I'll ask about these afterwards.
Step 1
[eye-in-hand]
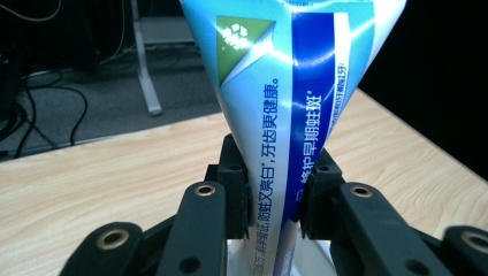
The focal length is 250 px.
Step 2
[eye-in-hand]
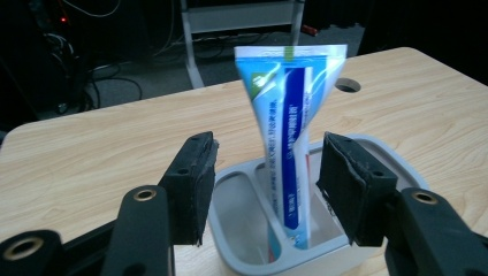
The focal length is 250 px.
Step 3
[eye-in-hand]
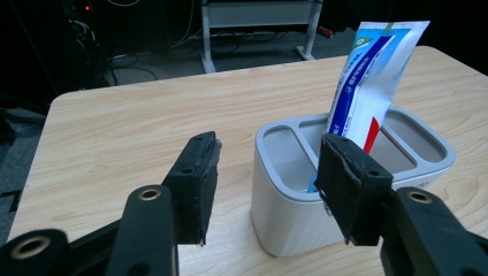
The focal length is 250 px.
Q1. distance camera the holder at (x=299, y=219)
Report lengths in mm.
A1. The depth at the holder at (x=299, y=219) is 176 mm.

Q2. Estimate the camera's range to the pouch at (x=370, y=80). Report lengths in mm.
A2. The pouch at (x=370, y=80) appears at a camera distance of 190 mm.

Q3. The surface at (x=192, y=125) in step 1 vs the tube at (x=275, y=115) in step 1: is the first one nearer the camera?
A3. No

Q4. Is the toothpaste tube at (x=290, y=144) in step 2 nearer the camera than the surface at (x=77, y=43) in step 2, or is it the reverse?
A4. Weighing the toothpaste tube at (x=290, y=144) in step 2 against the surface at (x=77, y=43) in step 2 for camera distance, the nearer is the toothpaste tube at (x=290, y=144) in step 2.

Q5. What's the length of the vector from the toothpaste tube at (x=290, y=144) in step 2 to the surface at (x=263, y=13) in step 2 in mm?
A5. The estimated distance from the surface at (x=263, y=13) in step 2 to the toothpaste tube at (x=290, y=144) in step 2 is 1659 mm.

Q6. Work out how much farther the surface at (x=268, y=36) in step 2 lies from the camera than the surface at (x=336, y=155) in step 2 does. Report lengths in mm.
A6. Seen from the camera, the surface at (x=268, y=36) in step 2 lies further off than the surface at (x=336, y=155) in step 2 by about 1966 mm.

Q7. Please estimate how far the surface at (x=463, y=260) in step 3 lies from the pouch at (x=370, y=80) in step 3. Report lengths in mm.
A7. The distance separating the surface at (x=463, y=260) in step 3 and the pouch at (x=370, y=80) in step 3 is roughly 167 mm.

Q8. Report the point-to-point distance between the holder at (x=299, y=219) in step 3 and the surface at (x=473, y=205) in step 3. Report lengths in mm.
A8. From the holder at (x=299, y=219) in step 3 to the surface at (x=473, y=205) in step 3 it is 260 mm.

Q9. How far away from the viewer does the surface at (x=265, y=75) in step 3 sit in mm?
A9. Relative to the camera, the surface at (x=265, y=75) in step 3 sits at a depth of 470 mm.

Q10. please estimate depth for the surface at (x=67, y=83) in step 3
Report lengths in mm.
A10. The surface at (x=67, y=83) in step 3 is at a depth of 1302 mm.

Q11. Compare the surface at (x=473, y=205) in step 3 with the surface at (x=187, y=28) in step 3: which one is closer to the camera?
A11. Between the surface at (x=473, y=205) in step 3 and the surface at (x=187, y=28) in step 3, the one closer to the camera is the surface at (x=473, y=205) in step 3.

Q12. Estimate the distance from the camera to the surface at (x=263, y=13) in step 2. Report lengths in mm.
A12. The depth at the surface at (x=263, y=13) in step 2 is 1584 mm.

